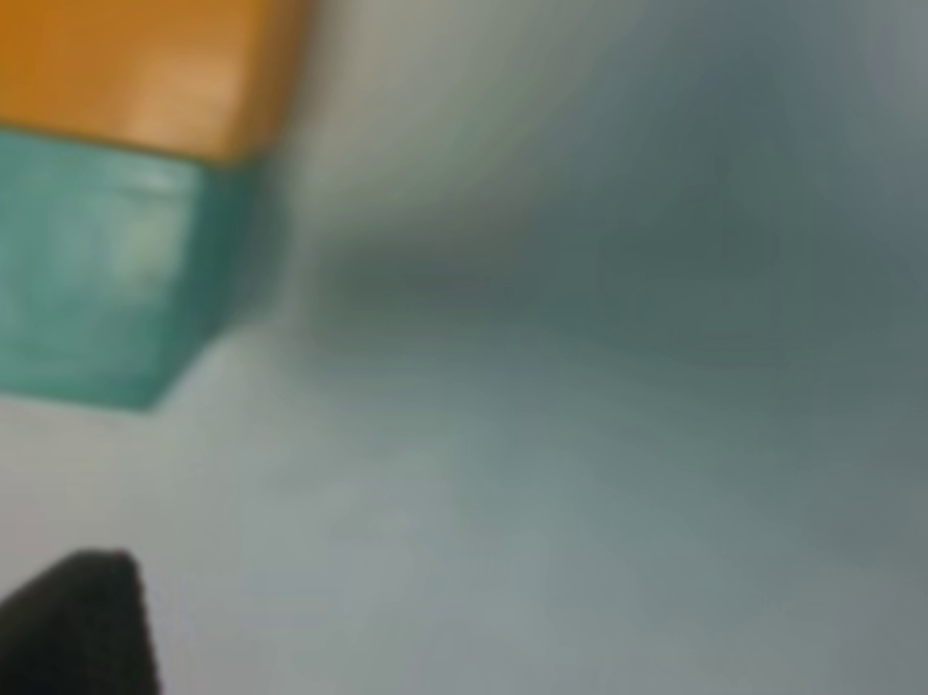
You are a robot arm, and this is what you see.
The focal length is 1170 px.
Which side of the teal block located at 94,252 are the gripper jaws on in the image, right or left?
a: left b: right
=> b
quick one: does the orange block located at 137,4 have to move left or right to line up with the gripper?
a: left b: right
=> b
Using the teal block located at 94,252 as the anchor, which vertical direction in the image is the orange block located at 137,4? Select up or down.
a: down b: up
=> b
